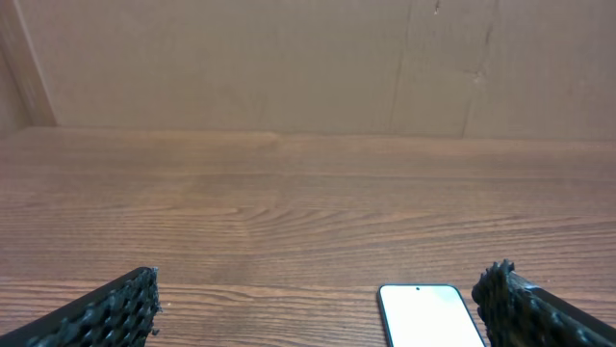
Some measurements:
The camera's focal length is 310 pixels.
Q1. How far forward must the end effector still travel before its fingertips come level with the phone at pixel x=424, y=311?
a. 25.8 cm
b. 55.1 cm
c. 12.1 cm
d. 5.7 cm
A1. c

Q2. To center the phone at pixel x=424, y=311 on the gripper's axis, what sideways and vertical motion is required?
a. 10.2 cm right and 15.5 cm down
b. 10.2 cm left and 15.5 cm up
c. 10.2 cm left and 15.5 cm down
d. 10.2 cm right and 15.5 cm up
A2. a

